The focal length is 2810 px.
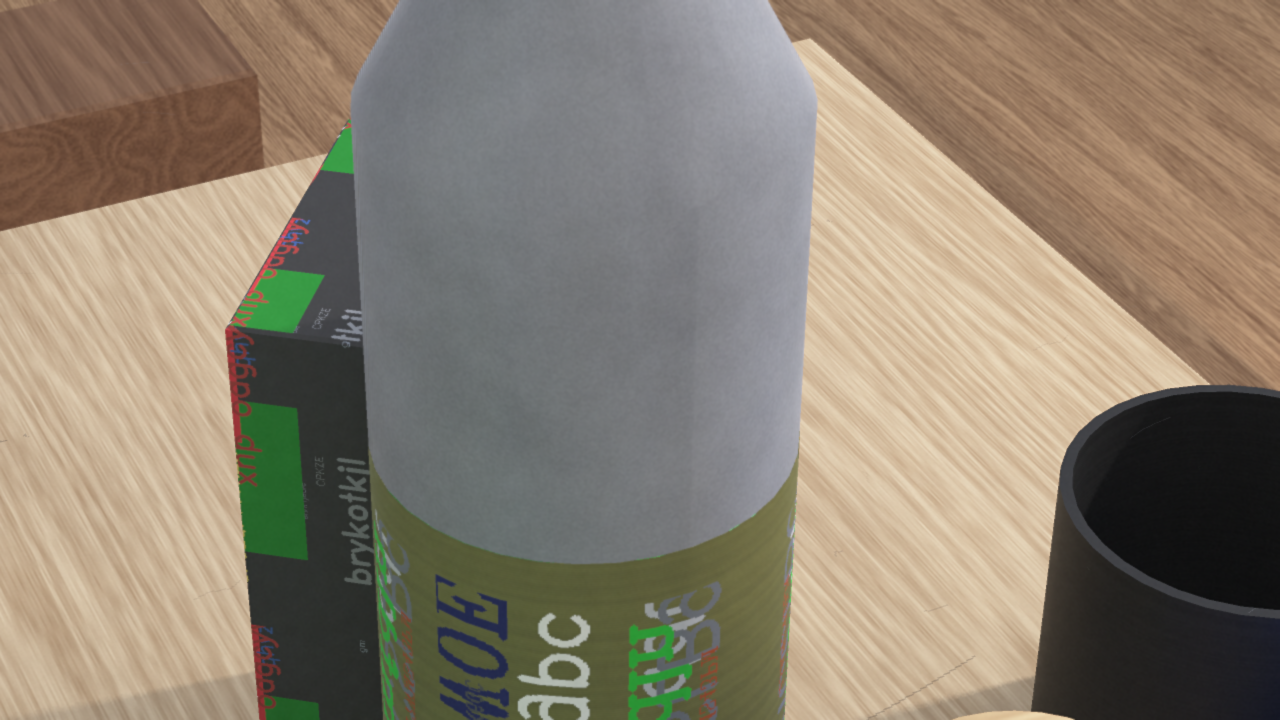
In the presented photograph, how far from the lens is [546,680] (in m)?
0.56

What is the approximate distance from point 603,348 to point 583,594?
58 millimetres

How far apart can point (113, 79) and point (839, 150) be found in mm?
1247

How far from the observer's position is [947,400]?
0.85m

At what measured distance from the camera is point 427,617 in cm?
56.1

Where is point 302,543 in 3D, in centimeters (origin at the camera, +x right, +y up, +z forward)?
(-7.4, -4.0, 61.6)

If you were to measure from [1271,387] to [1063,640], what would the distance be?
180.1cm

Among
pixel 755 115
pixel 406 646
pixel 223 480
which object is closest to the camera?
pixel 755 115

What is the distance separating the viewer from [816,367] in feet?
2.83

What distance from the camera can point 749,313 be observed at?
1.705 feet

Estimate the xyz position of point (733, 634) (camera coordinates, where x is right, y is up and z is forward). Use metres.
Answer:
(0.019, -0.055, 0.563)

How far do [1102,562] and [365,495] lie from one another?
17.4 centimetres

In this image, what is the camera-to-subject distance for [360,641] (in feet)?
2.06

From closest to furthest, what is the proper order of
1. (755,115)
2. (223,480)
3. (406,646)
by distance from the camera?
1. (755,115)
2. (406,646)
3. (223,480)

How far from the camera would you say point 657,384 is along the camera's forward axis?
516mm

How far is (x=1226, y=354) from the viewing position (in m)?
2.46

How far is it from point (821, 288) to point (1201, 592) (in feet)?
0.66

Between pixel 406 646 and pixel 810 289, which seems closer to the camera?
pixel 406 646

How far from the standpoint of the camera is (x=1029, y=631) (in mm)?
762

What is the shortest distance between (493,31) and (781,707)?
0.591ft

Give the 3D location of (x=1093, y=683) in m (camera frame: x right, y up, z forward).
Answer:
(0.108, -0.077, 0.670)

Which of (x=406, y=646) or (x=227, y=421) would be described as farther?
(x=227, y=421)
